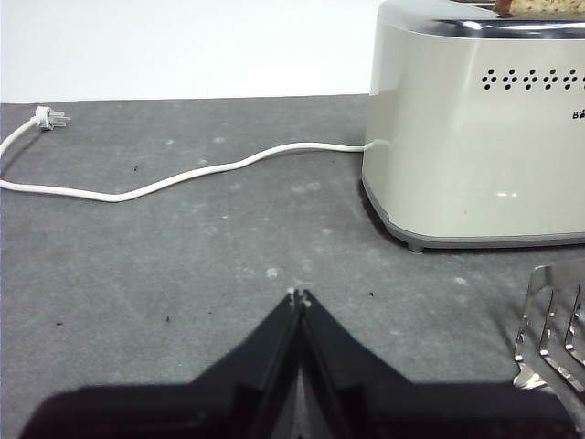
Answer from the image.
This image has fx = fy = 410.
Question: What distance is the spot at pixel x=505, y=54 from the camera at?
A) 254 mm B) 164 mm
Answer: A

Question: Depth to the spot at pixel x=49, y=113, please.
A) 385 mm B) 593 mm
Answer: B

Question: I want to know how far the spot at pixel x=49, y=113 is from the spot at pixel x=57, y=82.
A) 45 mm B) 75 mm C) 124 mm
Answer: C

